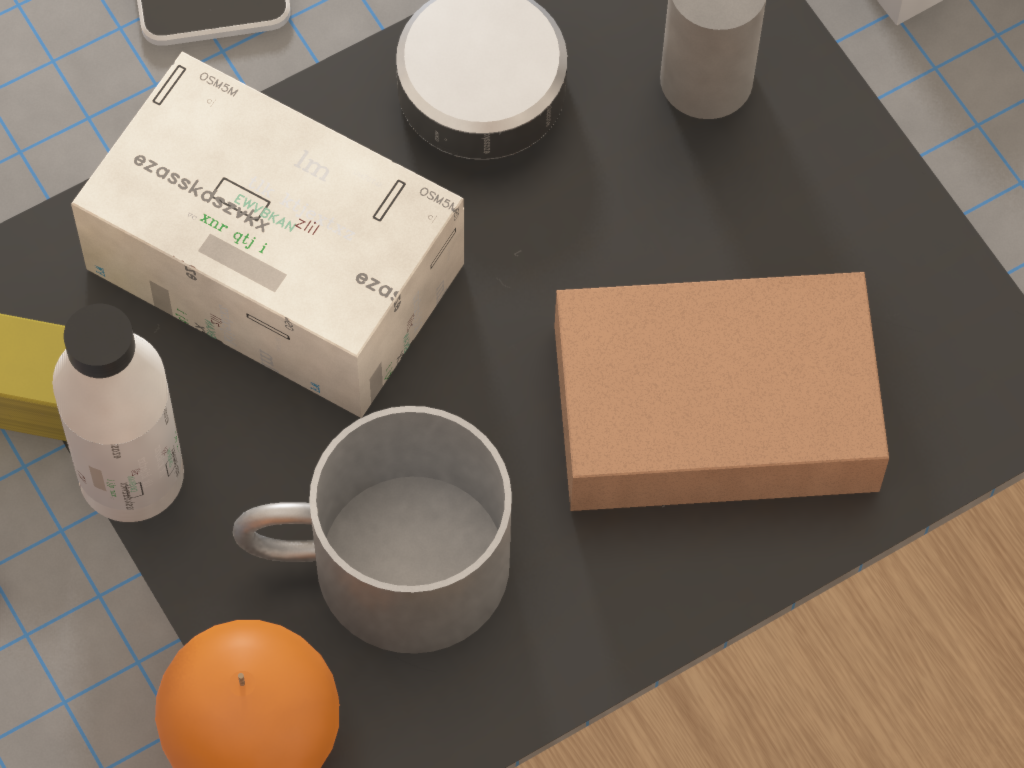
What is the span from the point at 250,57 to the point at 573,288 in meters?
0.21

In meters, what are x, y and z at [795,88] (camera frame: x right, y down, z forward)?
(0.143, -0.150, 1.641)

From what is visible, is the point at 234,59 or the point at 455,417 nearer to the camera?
the point at 455,417

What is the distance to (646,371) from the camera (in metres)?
1.53

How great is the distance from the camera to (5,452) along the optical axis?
155.2 centimetres

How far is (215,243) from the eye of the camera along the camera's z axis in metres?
1.52

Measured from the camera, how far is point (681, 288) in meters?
1.55

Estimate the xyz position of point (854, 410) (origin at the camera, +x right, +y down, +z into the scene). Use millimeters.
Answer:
(161, 12, 1520)

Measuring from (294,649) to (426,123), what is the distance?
300mm

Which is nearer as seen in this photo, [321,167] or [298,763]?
[298,763]

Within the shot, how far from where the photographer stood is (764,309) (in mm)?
1542

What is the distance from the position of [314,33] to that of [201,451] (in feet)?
0.78

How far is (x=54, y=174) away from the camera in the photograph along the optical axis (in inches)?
63.61

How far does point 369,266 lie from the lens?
4.978ft

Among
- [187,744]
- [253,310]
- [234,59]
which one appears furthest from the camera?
[234,59]

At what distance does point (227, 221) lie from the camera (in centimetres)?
152.6

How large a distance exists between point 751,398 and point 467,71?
22.5 centimetres
